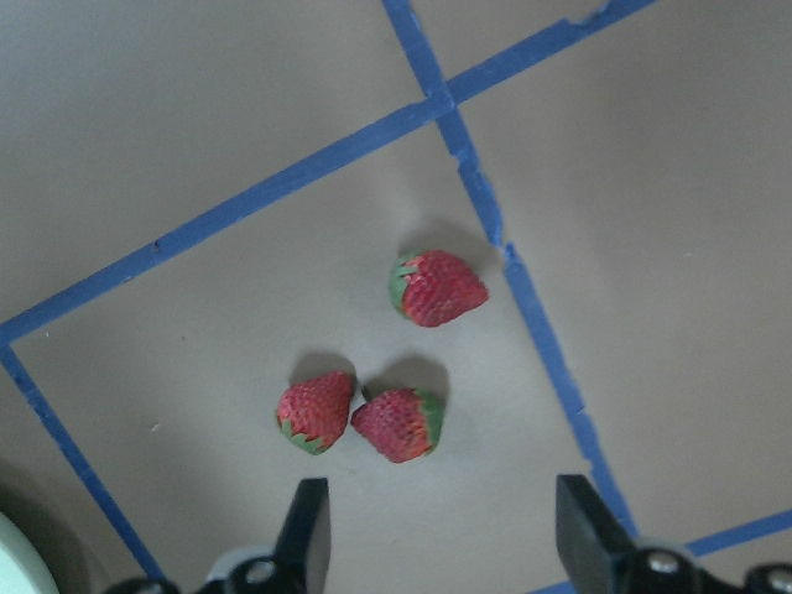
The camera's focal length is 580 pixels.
<question>Measure the gap from the fingertips to the red strawberry at column 436, row 287.</question>
<answer>8.7 centimeters</answer>
